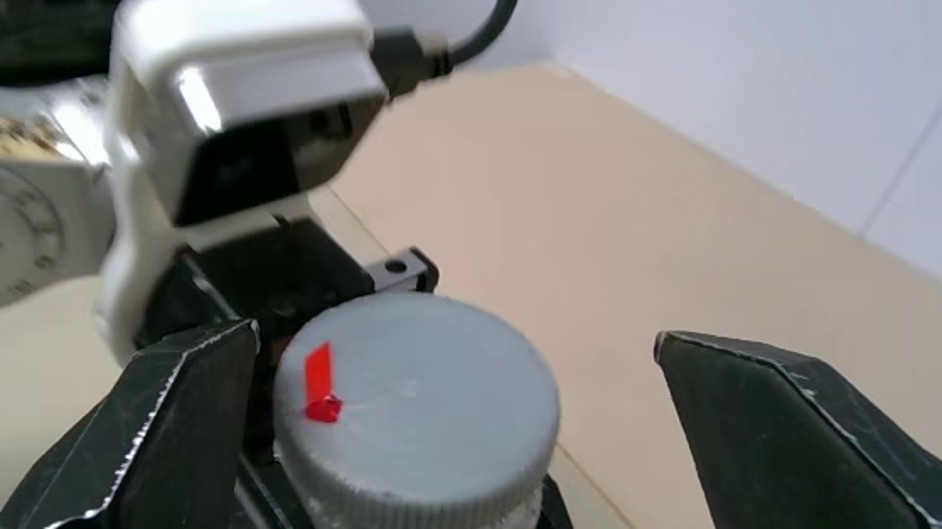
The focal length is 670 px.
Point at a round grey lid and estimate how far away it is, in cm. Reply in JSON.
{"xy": [418, 403], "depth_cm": 10.6}
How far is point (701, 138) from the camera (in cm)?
65.8
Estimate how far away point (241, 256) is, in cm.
15.5
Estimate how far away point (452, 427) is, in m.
0.103
